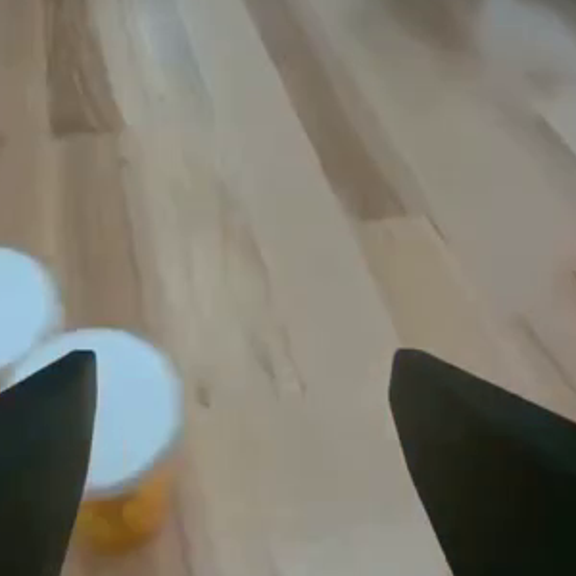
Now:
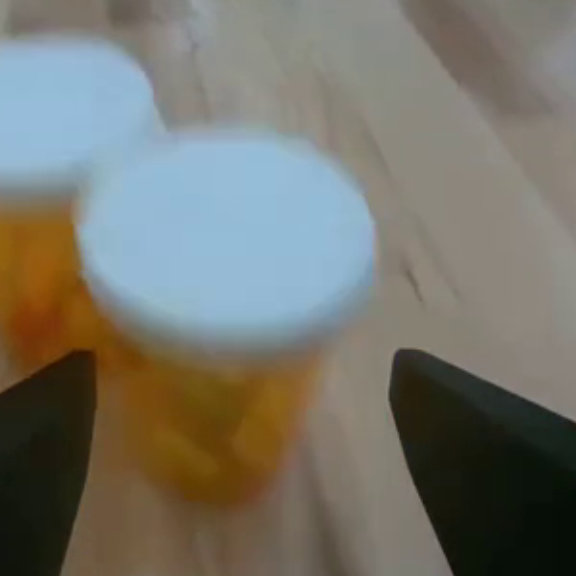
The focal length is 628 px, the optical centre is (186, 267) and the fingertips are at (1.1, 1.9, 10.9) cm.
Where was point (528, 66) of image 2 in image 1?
[390, 163]
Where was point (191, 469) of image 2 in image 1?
[97, 534]
